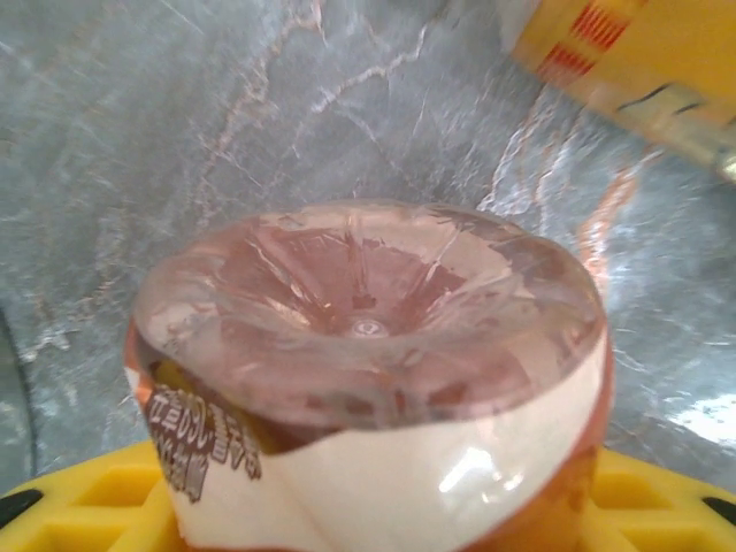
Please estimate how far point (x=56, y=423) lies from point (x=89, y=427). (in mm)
I'd say 12mm.
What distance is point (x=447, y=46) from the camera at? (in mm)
Around 112mm.
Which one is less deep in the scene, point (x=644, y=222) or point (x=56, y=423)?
It looks like point (x=644, y=222) is nearer.
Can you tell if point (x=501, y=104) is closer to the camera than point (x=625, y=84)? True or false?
False
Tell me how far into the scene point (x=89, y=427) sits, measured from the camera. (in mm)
Depth: 149mm.
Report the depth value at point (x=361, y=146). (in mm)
Somewhere near 119mm.
